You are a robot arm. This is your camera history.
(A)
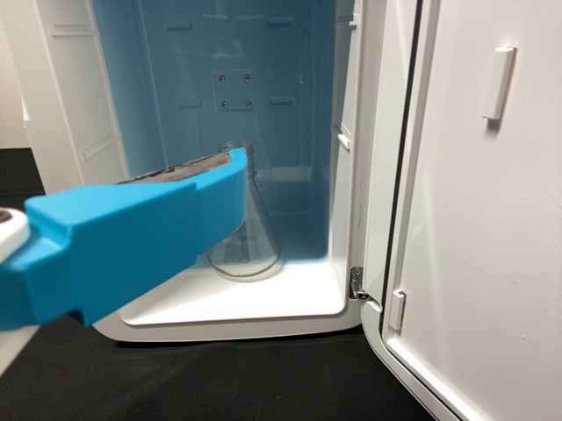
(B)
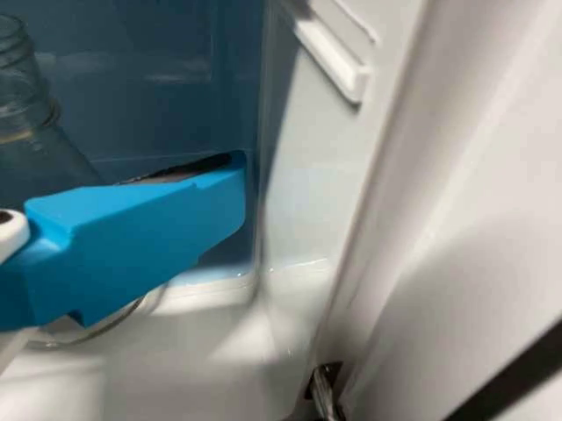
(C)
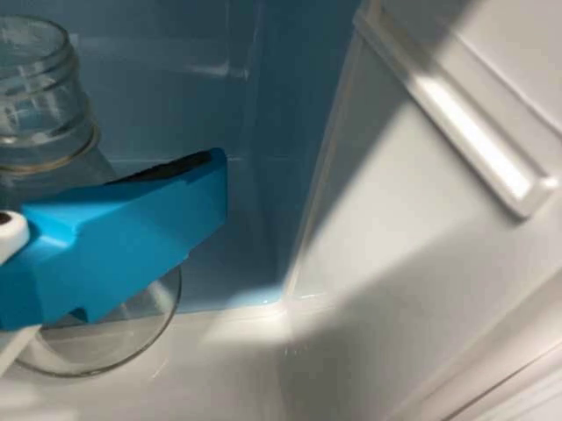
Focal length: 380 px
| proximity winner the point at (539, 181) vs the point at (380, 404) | the point at (539, 181) |
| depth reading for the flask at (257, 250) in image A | 0.448 meters |
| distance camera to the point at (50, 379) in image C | 0.182 meters |
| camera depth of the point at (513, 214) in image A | 0.201 meters |
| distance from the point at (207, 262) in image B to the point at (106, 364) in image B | 0.076 meters |
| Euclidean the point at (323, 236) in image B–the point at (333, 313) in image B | 0.028 meters |
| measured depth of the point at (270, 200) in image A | 0.522 meters |
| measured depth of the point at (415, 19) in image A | 0.230 meters |
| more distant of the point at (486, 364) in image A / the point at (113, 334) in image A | the point at (113, 334) in image A |
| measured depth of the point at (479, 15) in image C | 0.075 meters |
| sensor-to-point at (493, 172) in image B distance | 0.075 meters |
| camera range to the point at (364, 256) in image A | 0.332 meters |
